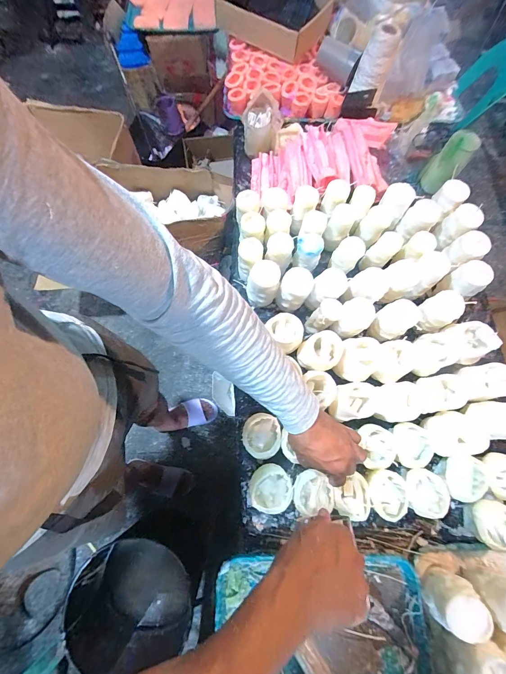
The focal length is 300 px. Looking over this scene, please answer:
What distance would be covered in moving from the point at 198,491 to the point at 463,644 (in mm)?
897

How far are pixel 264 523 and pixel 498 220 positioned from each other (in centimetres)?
207.6

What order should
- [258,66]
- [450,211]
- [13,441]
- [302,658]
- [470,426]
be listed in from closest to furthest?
[13,441] → [302,658] → [470,426] → [450,211] → [258,66]

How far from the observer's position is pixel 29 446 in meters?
0.237

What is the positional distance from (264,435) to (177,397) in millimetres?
803

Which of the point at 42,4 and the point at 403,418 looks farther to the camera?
the point at 42,4

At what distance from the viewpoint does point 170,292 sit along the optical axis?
290mm

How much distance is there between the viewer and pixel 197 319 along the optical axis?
12.32 inches

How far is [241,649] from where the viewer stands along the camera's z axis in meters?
0.250

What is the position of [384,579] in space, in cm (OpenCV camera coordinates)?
(22.8, 42.1, 52.0)

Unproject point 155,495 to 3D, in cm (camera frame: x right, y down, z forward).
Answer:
(-37.3, 60.2, 113.8)

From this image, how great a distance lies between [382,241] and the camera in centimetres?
64.0

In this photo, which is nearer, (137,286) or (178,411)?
(137,286)

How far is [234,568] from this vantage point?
0.518 m

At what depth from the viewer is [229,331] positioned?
0.326 metres

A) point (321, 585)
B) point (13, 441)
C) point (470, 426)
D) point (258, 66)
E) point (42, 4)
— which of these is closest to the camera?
point (13, 441)

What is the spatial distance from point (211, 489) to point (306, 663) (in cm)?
74.0

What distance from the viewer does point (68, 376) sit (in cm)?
30.7

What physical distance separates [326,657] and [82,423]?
1.783 ft

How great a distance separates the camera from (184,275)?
28.7cm

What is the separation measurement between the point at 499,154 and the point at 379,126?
207.0 cm

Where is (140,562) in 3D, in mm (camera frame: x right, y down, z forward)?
(-382, 768, 1017)

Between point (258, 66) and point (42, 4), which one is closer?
point (258, 66)
